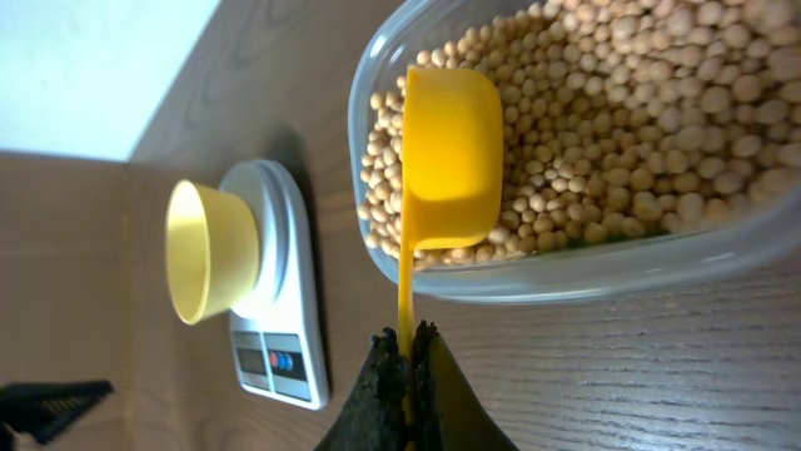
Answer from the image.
> How far does the camera sit from the yellow scoop at (452,105)?
~4.7 in
> How far does the camera sit from the scale at (279,362)?
~13.9 in
> Find the gripper-frame vertical offset from the pointing axis to the yellow scoop at (452,105).
Up by 2.1 in
